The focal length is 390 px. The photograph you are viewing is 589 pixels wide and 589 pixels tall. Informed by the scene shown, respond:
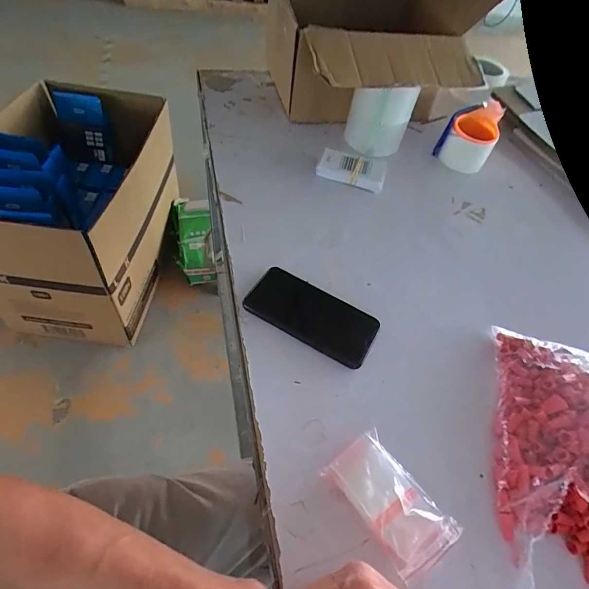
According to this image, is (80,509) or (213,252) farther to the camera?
(213,252)

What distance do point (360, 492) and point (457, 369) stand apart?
0.809 feet

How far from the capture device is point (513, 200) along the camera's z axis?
2.313 ft

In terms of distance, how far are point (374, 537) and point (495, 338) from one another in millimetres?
292

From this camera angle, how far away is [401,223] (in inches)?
24.39

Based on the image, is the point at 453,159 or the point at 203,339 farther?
the point at 203,339

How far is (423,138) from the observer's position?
82.3cm

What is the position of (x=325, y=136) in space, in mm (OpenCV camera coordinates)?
(63, -316, 779)

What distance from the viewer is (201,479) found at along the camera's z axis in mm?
483

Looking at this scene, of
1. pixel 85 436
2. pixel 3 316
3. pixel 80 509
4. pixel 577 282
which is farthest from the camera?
pixel 3 316

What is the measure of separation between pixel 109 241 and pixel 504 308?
51.40 inches

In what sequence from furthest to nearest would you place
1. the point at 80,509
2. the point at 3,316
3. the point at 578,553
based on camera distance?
the point at 3,316
the point at 578,553
the point at 80,509

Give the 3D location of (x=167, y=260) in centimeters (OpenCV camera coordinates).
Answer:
(-46.2, -12.5, 141.6)

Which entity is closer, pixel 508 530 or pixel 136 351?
pixel 508 530

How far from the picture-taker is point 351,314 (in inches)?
18.66

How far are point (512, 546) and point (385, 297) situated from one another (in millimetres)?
307

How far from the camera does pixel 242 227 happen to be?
58.2cm

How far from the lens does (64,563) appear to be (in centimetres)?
27.1

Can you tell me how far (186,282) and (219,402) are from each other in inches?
20.06

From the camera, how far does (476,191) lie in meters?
0.716

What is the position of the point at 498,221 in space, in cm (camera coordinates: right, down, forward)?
(35.0, -12.5, 66.6)

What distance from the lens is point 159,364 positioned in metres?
1.240

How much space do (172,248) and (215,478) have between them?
3.677 ft
